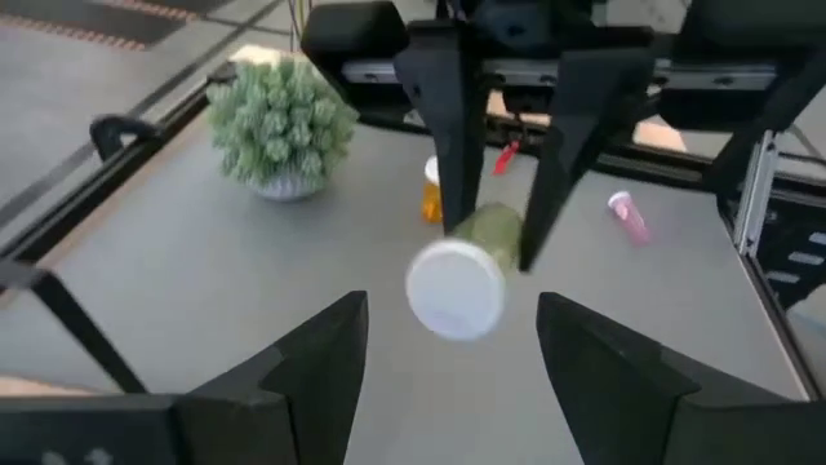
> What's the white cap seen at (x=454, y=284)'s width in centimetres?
2.6
